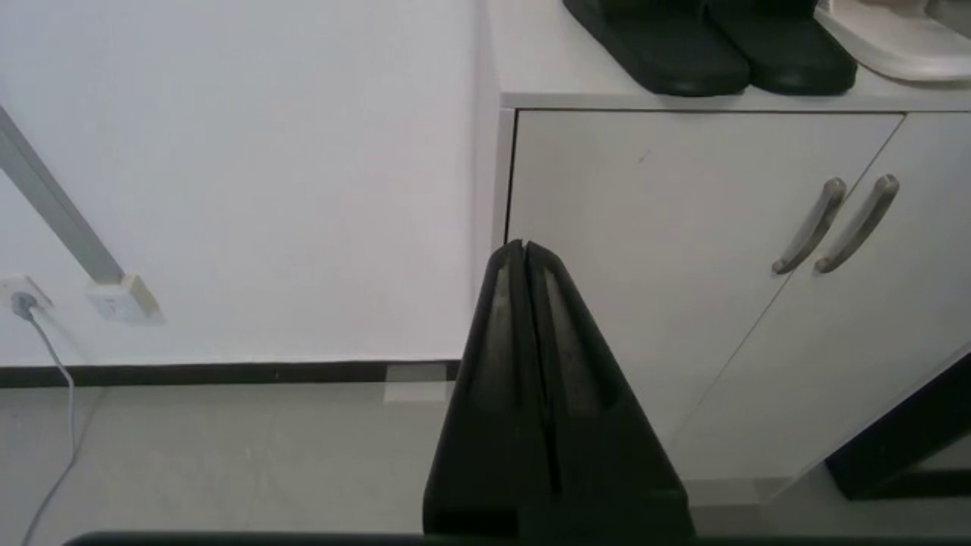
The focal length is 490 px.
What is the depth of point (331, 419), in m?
0.874
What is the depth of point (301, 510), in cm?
77.8
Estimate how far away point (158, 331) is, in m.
0.792
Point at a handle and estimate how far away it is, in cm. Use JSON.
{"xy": [835, 188], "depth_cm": 31.4}
